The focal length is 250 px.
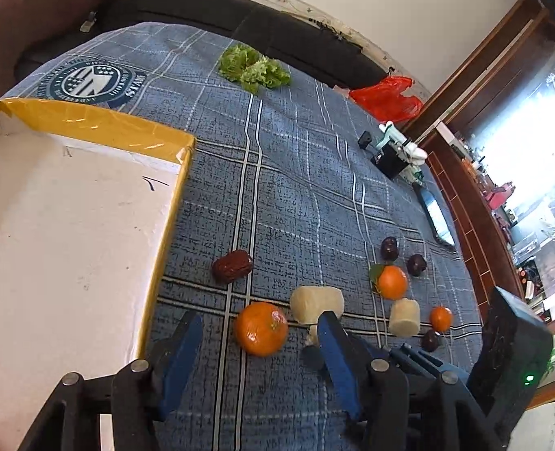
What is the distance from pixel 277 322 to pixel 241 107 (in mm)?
279

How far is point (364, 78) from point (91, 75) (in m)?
1.501

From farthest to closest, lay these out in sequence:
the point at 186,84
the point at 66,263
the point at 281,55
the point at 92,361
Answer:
the point at 281,55, the point at 186,84, the point at 66,263, the point at 92,361

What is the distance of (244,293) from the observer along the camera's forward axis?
176 millimetres

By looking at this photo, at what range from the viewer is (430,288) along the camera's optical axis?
0.308 meters

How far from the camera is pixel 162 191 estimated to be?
0.608 ft

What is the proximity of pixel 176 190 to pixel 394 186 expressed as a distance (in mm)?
356

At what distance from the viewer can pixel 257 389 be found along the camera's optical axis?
0.138 m

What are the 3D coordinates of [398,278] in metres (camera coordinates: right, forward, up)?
(0.124, 0.230, -0.051)

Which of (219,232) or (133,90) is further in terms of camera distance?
(133,90)

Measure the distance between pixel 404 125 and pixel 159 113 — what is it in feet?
5.634

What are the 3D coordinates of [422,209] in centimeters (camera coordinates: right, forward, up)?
(29.1, 44.4, 3.9)

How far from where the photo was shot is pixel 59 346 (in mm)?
89

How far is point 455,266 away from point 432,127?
4.216 feet

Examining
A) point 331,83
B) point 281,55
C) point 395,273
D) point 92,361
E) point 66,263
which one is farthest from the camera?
point 331,83

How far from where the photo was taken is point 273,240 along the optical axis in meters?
0.218

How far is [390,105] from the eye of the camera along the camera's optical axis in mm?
1024

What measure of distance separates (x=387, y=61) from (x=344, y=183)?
5.260 ft

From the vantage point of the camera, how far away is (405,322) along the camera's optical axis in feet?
0.692

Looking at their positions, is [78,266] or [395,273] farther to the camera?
[395,273]

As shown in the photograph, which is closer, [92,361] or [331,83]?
[92,361]

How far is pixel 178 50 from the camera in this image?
346 millimetres

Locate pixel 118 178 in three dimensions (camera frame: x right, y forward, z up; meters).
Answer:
(-0.127, 0.171, 0.042)
